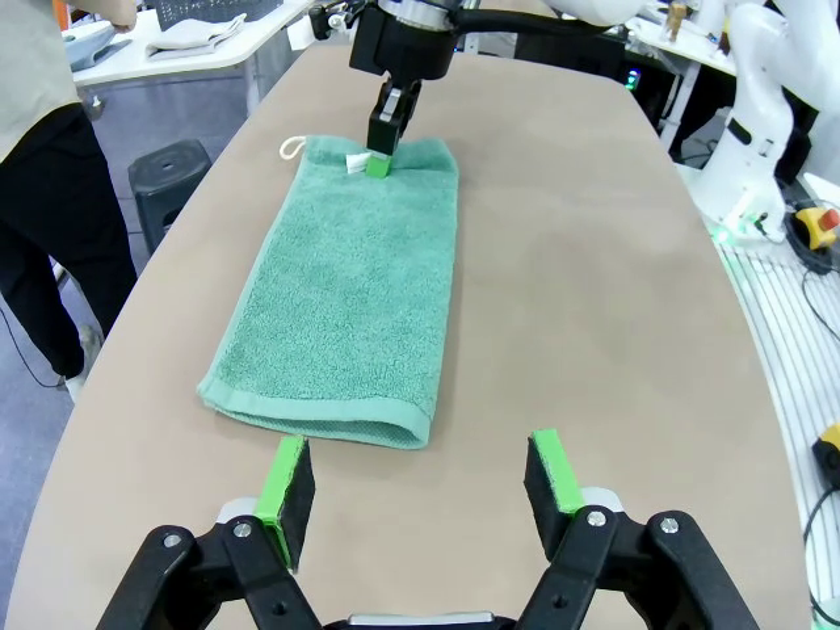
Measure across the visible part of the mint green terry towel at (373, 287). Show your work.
Physical span: about 17.5 cm
Edges: (252, 270), (450, 298)
Apparent span = sqrt((450 - 252)^2 + (298 - 270)^2) = 200 px
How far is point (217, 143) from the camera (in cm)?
216.1
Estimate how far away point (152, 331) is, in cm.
36.0
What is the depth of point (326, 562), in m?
0.26
